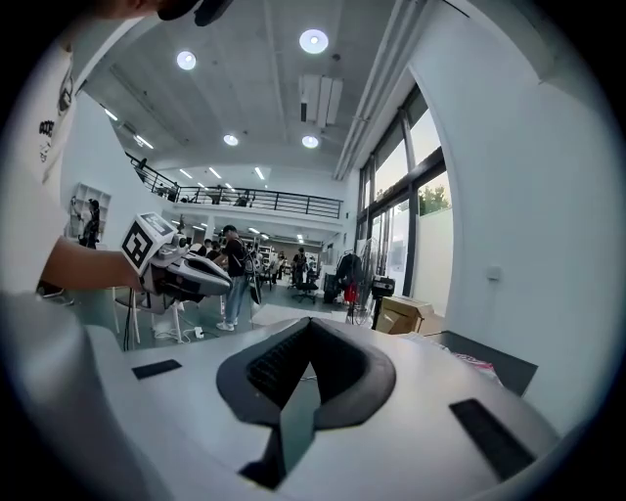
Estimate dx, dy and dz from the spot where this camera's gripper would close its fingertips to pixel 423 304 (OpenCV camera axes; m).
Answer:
(1.249, 0.596, 1.280)

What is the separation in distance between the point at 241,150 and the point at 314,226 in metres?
3.912

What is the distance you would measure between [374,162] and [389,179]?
132.9cm

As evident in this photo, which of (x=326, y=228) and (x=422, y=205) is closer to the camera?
(x=422, y=205)

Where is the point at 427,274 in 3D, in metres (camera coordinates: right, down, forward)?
(1.520, 0.358, 1.658)

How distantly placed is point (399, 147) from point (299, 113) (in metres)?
2.902

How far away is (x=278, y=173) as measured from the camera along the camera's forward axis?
5214mm

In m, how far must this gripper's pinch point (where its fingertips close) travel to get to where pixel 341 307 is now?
3.911

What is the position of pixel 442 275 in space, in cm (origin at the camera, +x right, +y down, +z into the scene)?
(153.8, 33.3, 141.2)

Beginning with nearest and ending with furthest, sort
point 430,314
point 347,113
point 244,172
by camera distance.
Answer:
1. point 430,314
2. point 347,113
3. point 244,172

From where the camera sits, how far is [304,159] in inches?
193.74

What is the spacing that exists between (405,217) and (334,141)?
12.076ft

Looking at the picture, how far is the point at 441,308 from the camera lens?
52.12 inches

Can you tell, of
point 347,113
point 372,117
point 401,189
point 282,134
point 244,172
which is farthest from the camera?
point 244,172

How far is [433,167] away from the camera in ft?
4.937

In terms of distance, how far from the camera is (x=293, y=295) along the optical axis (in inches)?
165.86

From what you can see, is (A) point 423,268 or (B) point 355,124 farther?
(B) point 355,124

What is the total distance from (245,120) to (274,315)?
5.339 m

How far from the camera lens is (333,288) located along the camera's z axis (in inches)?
156.22

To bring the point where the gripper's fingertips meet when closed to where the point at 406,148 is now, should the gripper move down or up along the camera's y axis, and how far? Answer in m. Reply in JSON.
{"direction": "up", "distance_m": 1.838}

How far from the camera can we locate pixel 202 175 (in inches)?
193.99

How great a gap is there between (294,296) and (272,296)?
66.2 cm

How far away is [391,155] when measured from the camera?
2.756 metres

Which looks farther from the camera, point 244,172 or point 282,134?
point 244,172

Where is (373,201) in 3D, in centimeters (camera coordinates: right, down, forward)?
(158.2, -123.3, 366.0)

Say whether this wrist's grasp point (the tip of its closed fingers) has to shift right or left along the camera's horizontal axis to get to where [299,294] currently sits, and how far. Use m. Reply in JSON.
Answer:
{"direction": "left", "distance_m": 0.396}

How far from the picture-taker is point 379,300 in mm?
1159
